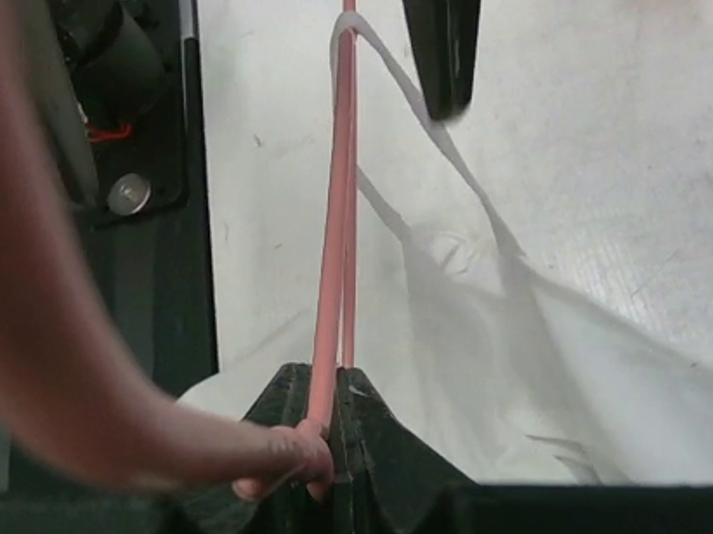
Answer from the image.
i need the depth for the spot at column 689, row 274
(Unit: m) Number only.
0.324
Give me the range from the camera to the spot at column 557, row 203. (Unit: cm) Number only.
35.6
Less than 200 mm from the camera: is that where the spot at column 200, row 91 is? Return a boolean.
False
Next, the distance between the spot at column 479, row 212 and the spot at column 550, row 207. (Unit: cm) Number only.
3.6
